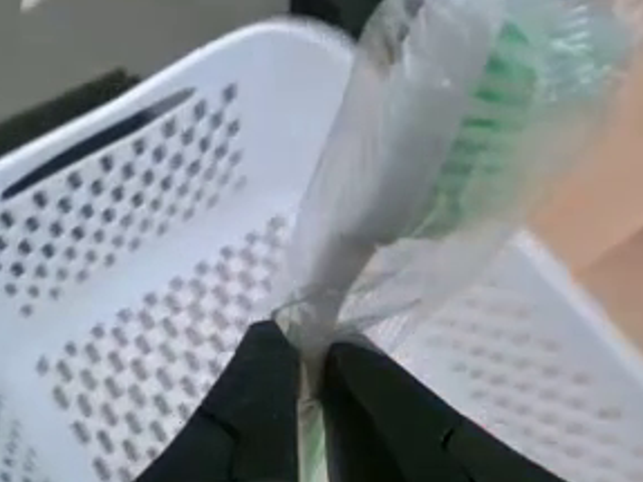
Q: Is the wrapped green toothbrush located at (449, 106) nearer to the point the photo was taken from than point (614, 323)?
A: Yes.
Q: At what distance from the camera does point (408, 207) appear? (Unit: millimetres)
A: About 107 mm from the camera.
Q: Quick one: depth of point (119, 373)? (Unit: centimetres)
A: Looks like 24.7 cm.
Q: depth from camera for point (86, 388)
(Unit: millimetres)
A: About 244 mm from the camera.
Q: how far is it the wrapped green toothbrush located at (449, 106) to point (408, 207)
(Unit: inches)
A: It comes to 0.6 in.
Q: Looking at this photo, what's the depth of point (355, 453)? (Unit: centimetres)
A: 8.2 cm from the camera.
